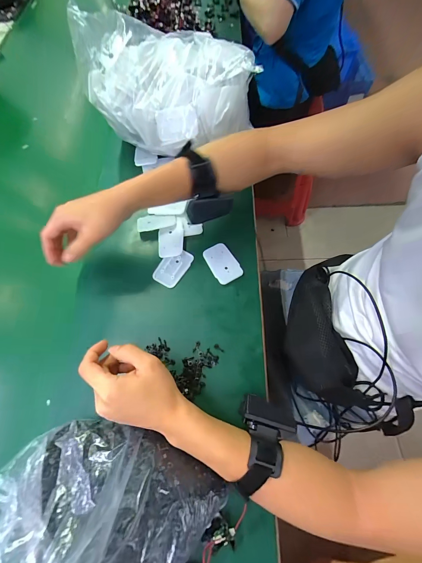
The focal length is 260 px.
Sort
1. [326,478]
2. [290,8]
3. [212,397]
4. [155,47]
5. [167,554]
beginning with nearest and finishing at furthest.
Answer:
1. [167,554]
2. [326,478]
3. [212,397]
4. [155,47]
5. [290,8]

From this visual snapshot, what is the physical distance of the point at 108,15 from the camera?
357 millimetres

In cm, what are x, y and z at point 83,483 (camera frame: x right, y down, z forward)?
(-13.3, 21.1, 26.8)

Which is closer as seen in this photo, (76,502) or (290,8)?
(76,502)

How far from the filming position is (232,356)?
376 mm

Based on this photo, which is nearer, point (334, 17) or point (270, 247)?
point (334, 17)

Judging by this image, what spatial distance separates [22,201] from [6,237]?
0.651 ft

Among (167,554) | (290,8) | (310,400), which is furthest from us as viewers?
(290,8)

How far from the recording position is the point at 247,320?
0.394m

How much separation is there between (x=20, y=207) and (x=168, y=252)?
984 millimetres

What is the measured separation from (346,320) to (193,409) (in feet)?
0.967

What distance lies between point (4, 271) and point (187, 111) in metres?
1.223

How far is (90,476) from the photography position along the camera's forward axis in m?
0.275

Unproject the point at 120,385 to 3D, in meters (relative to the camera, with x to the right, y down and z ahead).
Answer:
(-0.094, 0.107, 0.265)

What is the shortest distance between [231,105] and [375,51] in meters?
1.105

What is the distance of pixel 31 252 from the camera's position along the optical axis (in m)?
1.216

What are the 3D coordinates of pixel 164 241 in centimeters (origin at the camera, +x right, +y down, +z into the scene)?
(-8.0, -6.8, 44.2)

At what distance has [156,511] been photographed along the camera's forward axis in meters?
0.261

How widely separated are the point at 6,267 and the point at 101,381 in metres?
1.246

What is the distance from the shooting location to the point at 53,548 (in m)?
0.238

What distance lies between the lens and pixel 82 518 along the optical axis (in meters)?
0.251

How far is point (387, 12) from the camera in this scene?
0.959 metres

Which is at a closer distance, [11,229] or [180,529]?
[180,529]
